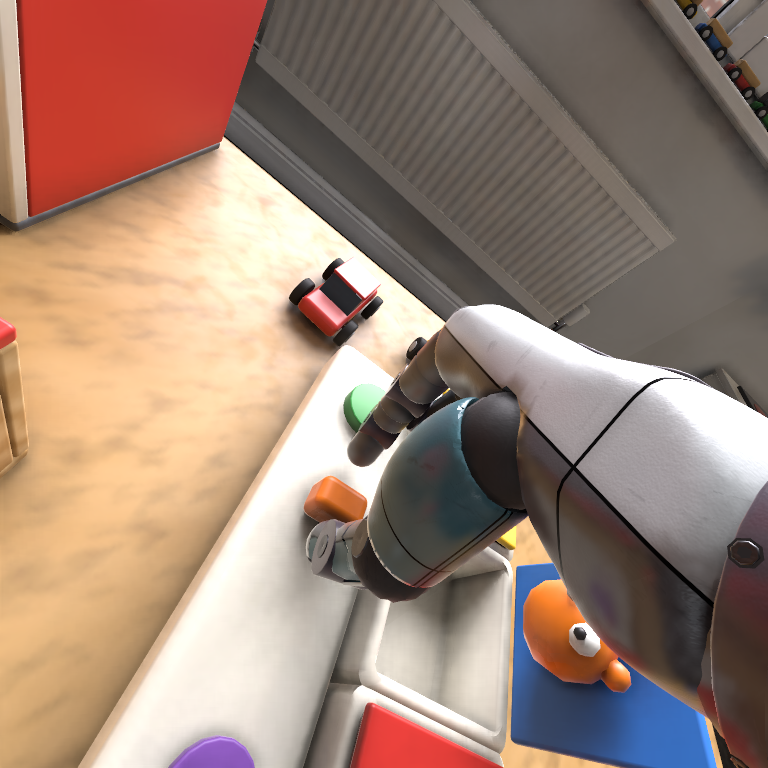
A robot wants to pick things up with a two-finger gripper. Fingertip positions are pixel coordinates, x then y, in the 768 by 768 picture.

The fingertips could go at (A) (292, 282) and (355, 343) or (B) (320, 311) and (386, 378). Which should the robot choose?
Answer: A

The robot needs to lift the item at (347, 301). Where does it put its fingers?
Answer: [[314, 279], [362, 325]]

